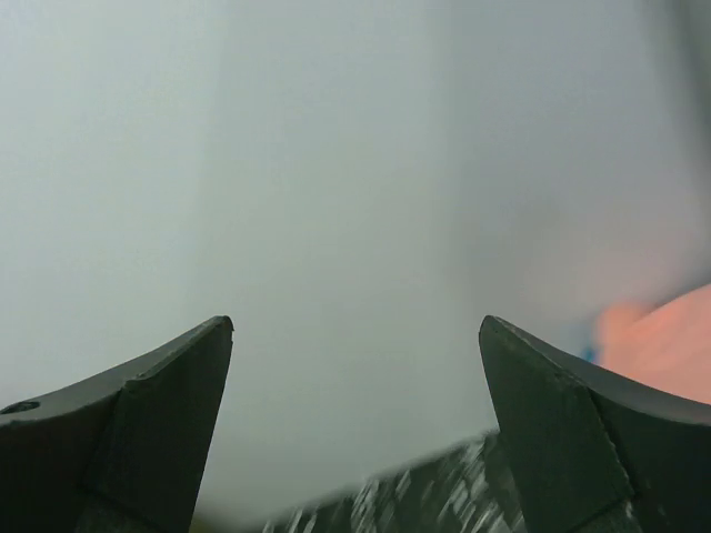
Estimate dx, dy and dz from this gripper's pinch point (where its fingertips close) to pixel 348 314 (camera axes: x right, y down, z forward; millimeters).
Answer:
(-13, 35, 399)

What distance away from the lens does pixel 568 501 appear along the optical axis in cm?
8.9

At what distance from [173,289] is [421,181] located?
311 millimetres

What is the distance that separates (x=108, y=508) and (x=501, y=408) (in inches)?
4.03

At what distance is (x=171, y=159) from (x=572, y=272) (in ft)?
1.538

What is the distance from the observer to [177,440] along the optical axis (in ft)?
0.347

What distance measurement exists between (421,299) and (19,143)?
448mm

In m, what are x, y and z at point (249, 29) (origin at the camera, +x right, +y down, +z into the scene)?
(-0.088, -0.193, 0.344)

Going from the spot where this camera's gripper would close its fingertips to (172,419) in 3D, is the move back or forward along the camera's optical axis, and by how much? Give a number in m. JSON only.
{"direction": "back", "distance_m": 0.046}

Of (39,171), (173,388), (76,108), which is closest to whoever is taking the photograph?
(173,388)

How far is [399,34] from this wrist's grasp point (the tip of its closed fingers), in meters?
0.299

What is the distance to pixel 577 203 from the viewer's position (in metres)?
0.473

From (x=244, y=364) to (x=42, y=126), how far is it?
351mm

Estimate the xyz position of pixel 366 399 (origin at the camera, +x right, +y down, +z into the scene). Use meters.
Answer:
(0.009, 0.186, 0.631)

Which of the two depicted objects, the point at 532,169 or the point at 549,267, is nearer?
the point at 532,169

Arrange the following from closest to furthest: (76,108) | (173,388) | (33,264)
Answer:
1. (173,388)
2. (76,108)
3. (33,264)

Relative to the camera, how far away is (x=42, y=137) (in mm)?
390

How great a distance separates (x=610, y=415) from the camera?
0.244 feet

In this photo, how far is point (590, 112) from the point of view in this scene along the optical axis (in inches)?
16.15

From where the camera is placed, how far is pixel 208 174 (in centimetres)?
42.3

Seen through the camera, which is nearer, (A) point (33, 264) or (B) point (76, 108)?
(B) point (76, 108)

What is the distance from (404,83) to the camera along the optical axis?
0.382m

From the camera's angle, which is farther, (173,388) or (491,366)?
(491,366)

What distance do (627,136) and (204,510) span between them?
2.562 ft

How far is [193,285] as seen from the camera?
506mm

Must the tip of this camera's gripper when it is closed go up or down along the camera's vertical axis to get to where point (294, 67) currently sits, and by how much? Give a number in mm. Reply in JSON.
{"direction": "up", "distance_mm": 192}

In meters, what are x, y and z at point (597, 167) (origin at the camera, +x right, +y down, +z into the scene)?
(0.245, -0.108, 0.446)
